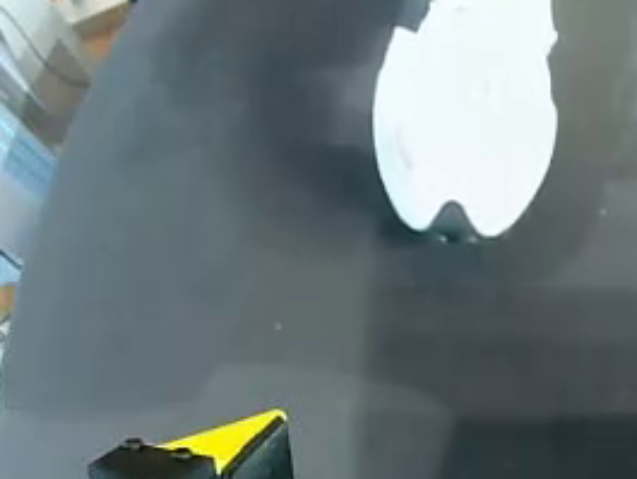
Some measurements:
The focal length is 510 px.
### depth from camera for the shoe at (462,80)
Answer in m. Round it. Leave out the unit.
0.24

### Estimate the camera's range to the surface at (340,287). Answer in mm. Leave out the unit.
289

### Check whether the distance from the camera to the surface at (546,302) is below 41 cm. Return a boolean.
true

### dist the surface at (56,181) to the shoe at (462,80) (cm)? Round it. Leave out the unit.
34

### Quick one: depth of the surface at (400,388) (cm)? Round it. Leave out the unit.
26

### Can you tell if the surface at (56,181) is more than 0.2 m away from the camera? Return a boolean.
true

